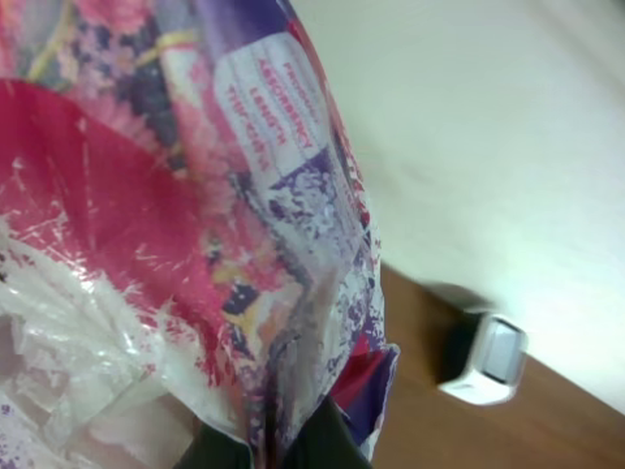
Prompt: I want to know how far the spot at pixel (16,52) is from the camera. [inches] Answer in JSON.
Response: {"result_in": 3.2}

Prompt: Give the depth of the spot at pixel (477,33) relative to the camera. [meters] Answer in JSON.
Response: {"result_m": 0.355}

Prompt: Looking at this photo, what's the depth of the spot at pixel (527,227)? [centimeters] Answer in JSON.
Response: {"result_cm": 52.6}

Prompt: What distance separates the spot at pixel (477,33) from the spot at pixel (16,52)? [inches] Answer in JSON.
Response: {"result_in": 14.1}

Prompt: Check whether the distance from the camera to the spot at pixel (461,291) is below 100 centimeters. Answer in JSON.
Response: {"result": true}

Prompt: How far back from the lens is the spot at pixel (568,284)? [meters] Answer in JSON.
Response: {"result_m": 0.596}

